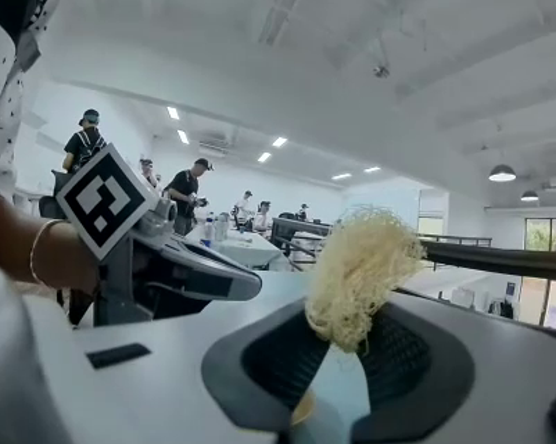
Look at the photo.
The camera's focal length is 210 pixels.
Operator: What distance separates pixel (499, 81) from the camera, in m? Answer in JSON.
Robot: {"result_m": 1.68}
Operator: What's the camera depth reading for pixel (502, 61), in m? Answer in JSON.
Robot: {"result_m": 1.35}
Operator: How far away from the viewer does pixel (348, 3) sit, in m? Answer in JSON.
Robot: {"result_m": 1.62}
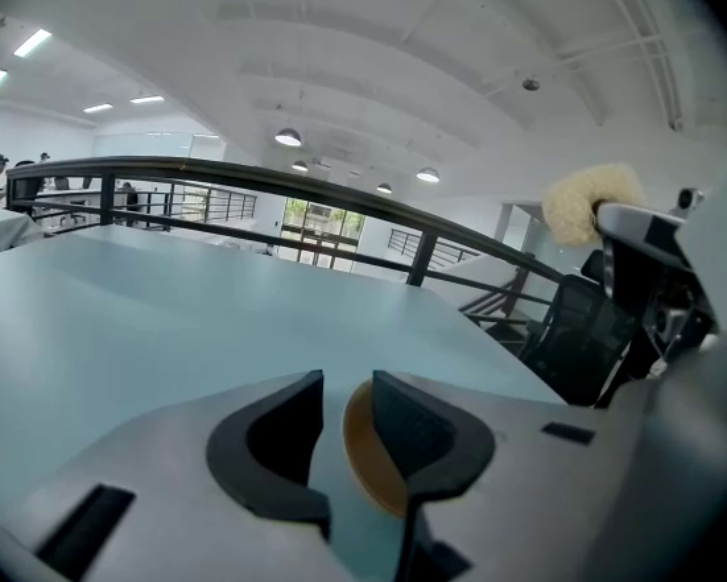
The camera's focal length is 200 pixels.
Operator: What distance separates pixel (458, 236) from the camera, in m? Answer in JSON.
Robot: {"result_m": 0.82}
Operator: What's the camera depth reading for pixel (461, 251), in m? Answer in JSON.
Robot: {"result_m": 4.78}
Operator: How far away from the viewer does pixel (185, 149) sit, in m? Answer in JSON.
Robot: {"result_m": 3.19}
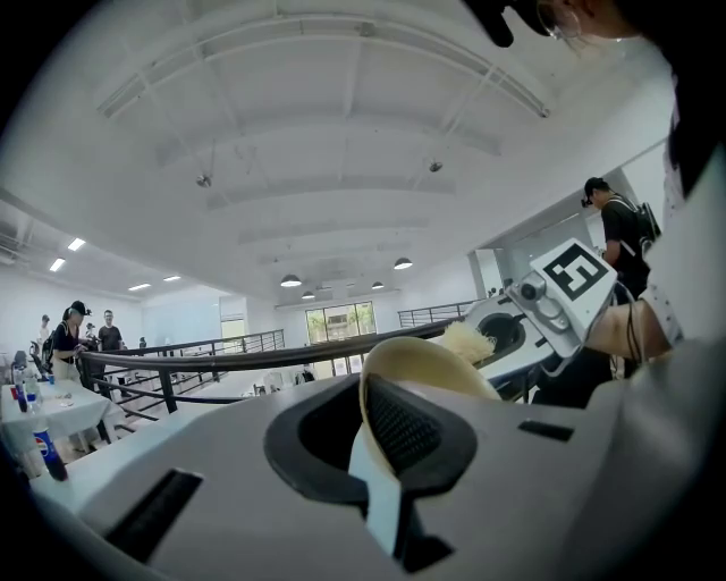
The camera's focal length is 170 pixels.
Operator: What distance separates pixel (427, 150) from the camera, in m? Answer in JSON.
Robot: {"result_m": 2.50}
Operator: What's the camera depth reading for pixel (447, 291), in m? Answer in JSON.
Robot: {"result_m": 5.22}
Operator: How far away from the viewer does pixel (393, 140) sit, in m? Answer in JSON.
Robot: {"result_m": 2.27}
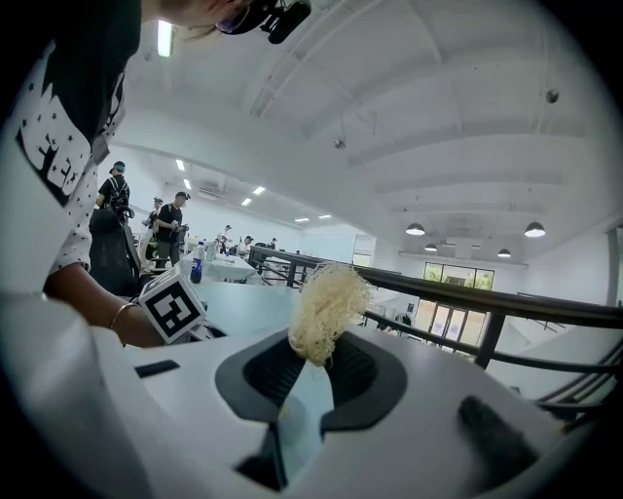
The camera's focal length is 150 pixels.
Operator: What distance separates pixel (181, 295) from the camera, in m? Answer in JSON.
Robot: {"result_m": 0.15}
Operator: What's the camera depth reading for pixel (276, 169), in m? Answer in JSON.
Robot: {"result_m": 2.77}
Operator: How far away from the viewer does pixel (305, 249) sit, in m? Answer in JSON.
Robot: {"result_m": 6.66}
